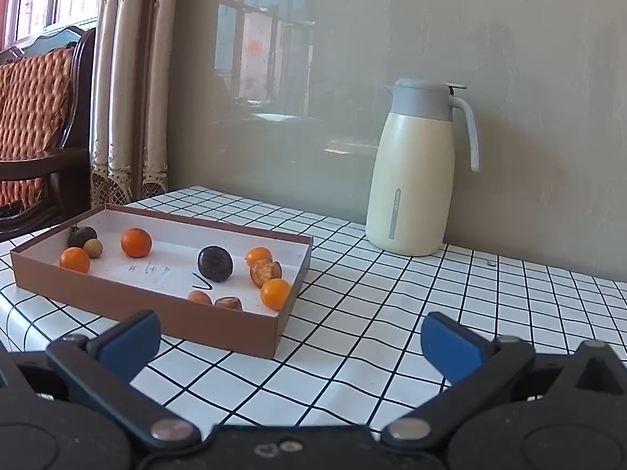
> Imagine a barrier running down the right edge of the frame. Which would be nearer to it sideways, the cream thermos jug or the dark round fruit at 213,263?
the cream thermos jug
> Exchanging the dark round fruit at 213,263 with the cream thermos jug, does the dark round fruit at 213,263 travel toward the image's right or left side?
right
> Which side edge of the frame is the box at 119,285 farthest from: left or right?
right
